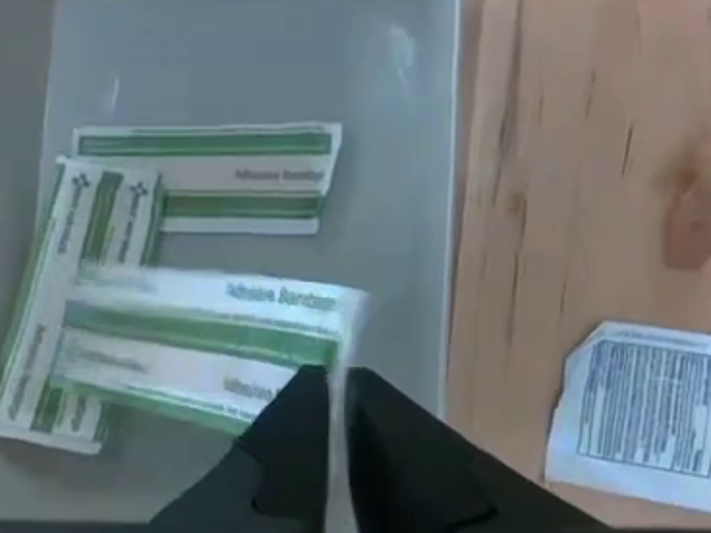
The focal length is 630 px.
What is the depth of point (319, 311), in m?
0.18
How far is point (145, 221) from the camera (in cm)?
19.3
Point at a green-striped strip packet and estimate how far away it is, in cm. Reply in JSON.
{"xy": [246, 172], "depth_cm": 19.5}
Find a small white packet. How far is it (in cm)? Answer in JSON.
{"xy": [644, 437], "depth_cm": 17.7}
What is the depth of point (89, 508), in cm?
19.0
